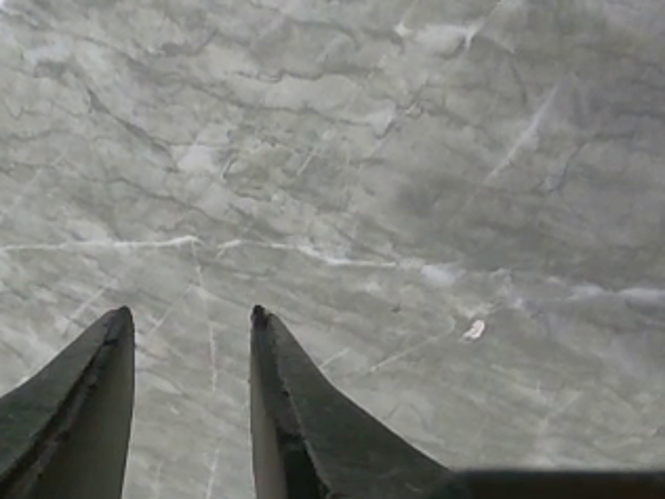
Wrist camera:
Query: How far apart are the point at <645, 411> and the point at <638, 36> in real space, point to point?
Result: ~104mm
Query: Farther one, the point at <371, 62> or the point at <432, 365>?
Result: The point at <432, 365>
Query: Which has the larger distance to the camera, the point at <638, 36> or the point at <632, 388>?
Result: The point at <632, 388>
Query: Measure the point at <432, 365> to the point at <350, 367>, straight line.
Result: ~26mm
